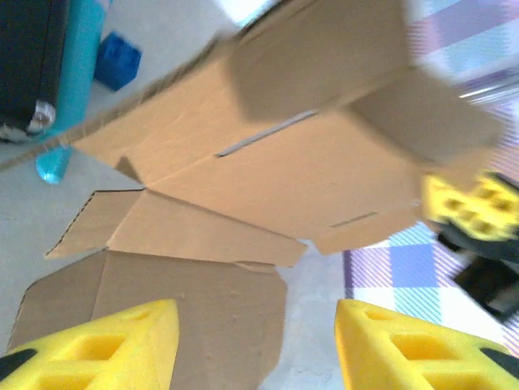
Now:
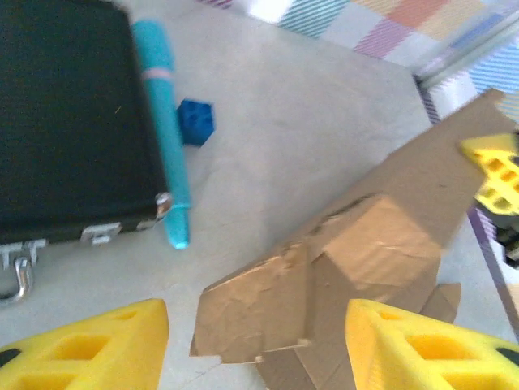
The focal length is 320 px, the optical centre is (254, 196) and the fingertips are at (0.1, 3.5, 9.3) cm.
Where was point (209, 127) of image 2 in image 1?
[130, 74]
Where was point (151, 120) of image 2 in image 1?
[64, 27]
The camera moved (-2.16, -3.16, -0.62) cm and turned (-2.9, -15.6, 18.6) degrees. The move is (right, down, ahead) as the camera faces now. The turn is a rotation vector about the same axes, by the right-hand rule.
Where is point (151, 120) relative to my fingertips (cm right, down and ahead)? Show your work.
Match in image 1: (64, 27)
Lens distortion: small
Corrected for the turn = (64, 27) rotated by (2.9, 15.6, -18.6) degrees = (124, 79)
Disparity in y = 79 - 120 = -41 px
Pixels from centre = 79 - 196 = -117 px
Depth = (focal length · move down - pixels from centre · move ahead) / disparity = (320 · (-3.16) - (-117) · (-0.62)) / (-41) = (-1011.2 - 72.54) / (-41) = -1083.74 / (-41) = 26.4 cm
Right of the camera = (x - centre x) · depth / focal length = (151 - 254) · 26.4 / 320 = -8.5 cm
Down from the camera = (y - centre y) · depth / focal length = (120 - 196) · 26.4 / 320 = -6.3 cm
From the fingertips = (right, down, depth) - fingertips = (-8.5, -6.3, 26.4) - (0.1, 3.5, 9.3) = (-8.6, -9.8, 17.1) cm
Is that point where the fingertips would close? no
